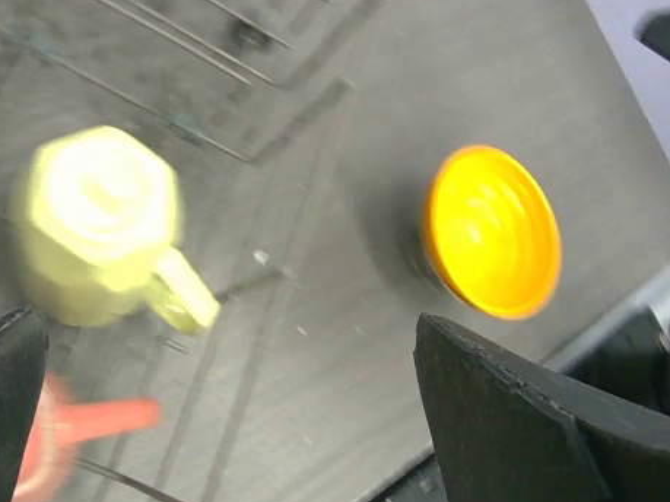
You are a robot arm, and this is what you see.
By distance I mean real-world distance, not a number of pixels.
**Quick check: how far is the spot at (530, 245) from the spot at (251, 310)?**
Straight line: 22.9cm.

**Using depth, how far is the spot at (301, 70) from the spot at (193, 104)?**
approx 10.5cm

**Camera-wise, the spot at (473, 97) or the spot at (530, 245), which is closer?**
The spot at (530, 245) is closer to the camera.

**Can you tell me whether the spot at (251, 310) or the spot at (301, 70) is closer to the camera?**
The spot at (251, 310) is nearer.

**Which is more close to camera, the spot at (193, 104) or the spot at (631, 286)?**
The spot at (193, 104) is closer.

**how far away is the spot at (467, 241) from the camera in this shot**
51.3cm or so.

